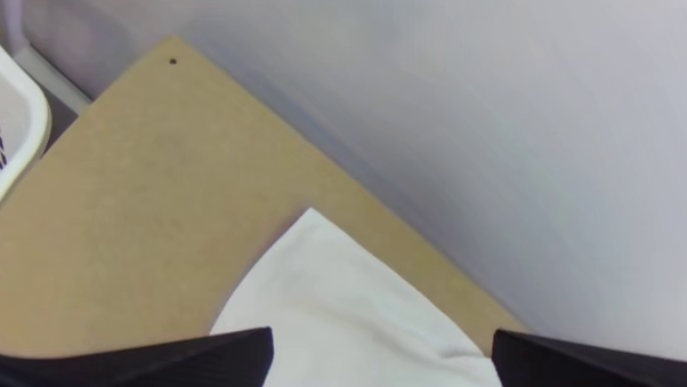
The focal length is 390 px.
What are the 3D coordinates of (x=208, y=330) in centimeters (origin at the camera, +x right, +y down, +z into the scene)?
(-10.4, 10.0, 27.2)

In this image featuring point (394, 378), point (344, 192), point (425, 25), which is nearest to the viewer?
point (425, 25)

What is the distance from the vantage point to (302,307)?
1.047 ft

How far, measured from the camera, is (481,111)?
33.8 cm

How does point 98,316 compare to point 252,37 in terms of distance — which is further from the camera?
point 252,37

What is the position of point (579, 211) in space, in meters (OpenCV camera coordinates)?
(0.250, 0.014, 0.367)

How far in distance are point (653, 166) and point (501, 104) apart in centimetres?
16.0

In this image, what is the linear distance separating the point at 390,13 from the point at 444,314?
0.304m

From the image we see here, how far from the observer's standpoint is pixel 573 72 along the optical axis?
0.268 meters

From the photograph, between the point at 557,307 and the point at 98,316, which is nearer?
the point at 98,316

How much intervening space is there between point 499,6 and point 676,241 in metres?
0.325

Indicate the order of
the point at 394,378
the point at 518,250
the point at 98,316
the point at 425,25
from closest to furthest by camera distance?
the point at 98,316, the point at 425,25, the point at 394,378, the point at 518,250

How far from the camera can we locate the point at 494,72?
30.4 cm

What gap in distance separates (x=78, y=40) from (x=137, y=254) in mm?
448

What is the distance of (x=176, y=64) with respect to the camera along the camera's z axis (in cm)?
33.4

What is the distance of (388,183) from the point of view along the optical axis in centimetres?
46.0

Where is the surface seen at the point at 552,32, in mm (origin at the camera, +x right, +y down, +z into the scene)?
(155, -128, 253)

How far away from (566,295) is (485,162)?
10.17 inches

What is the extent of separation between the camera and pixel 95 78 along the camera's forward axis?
53.9 cm

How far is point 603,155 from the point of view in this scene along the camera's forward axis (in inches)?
12.10

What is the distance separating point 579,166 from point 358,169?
245 millimetres

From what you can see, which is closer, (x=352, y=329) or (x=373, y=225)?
(x=352, y=329)

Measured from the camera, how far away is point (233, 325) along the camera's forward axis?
283 millimetres
